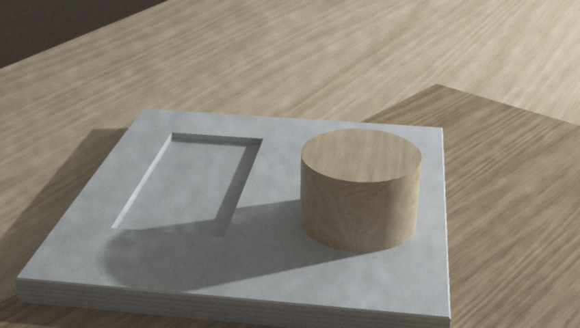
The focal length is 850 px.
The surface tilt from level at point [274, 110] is 0 degrees.
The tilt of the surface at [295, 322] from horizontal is 90 degrees.
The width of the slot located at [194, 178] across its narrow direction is 4.2 cm.
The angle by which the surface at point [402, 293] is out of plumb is 90 degrees.
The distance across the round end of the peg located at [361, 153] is 4.3 cm.
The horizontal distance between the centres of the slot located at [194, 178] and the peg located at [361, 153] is 7.1 cm.
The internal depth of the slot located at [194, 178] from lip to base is 0.3 cm.
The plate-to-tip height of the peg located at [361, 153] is 2.8 cm.
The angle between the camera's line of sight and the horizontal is 27 degrees.
